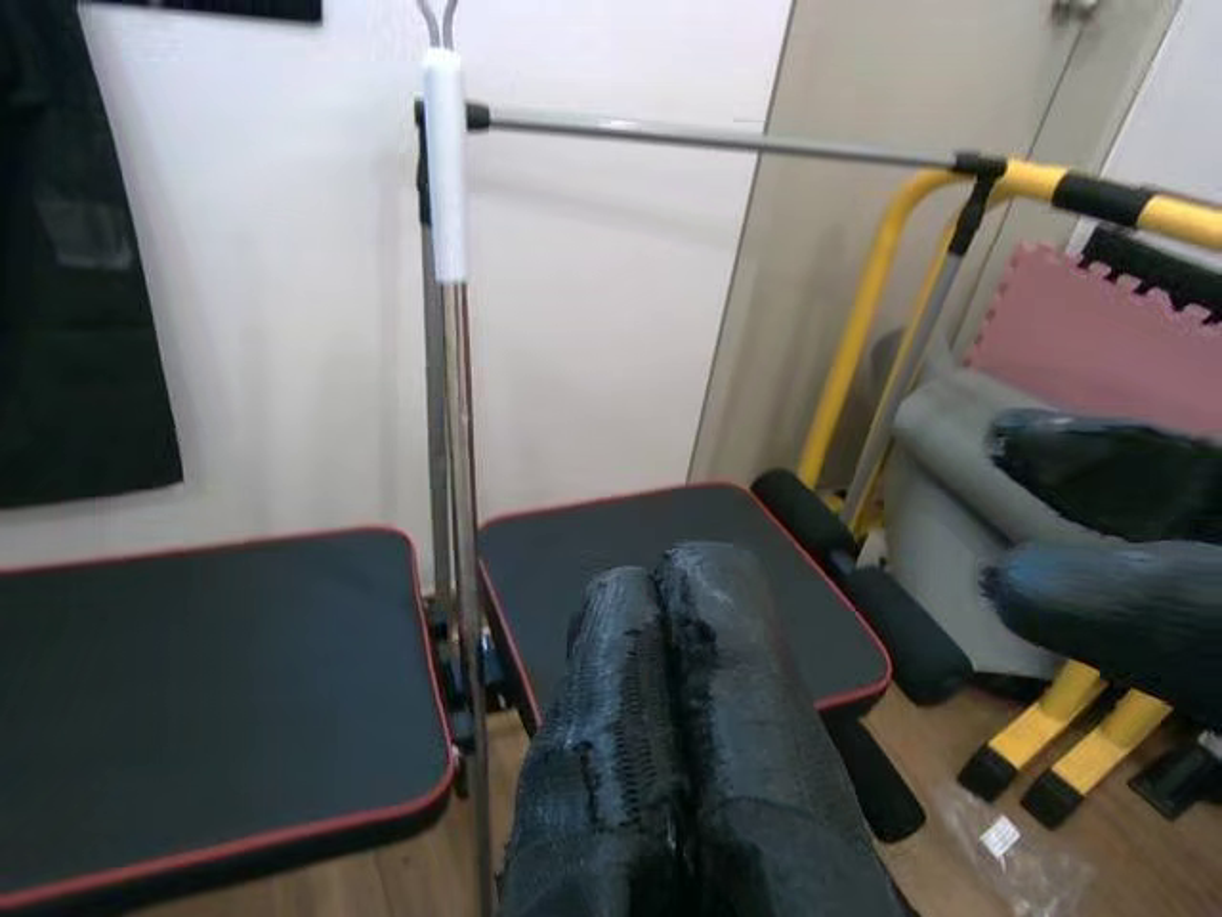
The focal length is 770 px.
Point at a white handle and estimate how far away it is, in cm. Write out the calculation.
Position in the image: (443, 65)
Opposite edges: (444, 50), (446, 281)
Span in pixels = sqrt((446 - 444)**2 + (281 - 50)**2) = 231 px
Physical span ~ 14.1 cm
Depth = focal length * physical span / span in pixels = 770 * 14.1 / 231 = 47.0 cm
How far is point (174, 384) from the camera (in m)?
0.789
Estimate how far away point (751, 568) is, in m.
0.092
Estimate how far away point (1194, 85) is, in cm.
103.8
